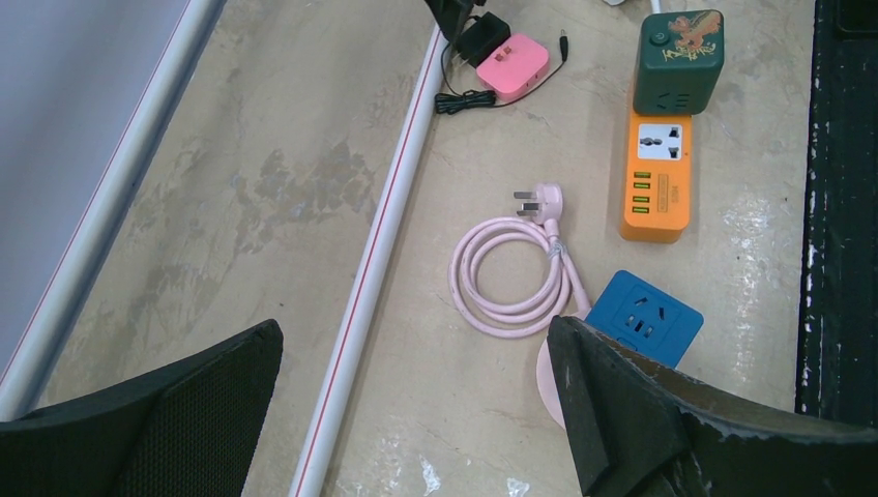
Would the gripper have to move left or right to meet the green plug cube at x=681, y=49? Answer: right
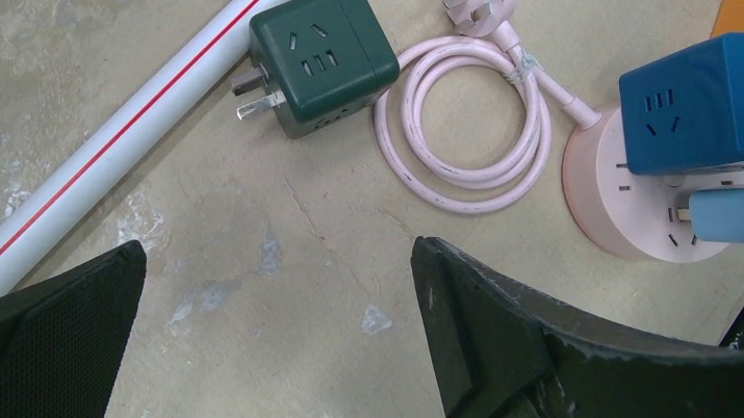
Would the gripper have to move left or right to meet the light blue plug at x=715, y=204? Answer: right
